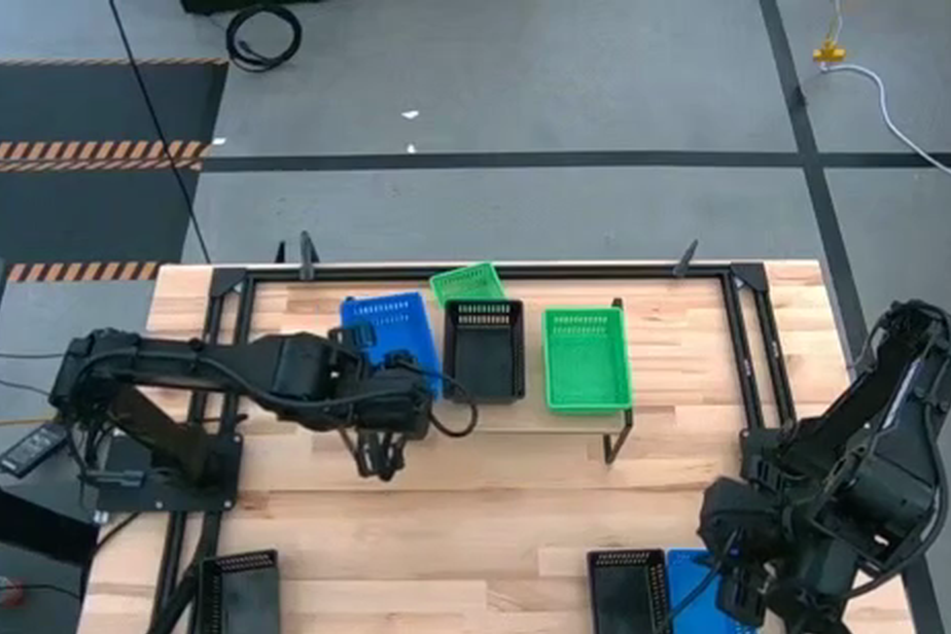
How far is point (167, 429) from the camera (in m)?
0.841
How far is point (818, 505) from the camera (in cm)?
57.1
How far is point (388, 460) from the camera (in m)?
0.761
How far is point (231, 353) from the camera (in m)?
0.618
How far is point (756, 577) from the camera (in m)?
0.684
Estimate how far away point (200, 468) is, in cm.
91.5
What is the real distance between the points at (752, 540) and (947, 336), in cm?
26.9
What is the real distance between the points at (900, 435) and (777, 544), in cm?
15.5
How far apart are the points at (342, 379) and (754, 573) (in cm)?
46.4
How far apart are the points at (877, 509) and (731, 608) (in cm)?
17.4
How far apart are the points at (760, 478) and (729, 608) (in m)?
0.150
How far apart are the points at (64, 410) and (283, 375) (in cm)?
25.3
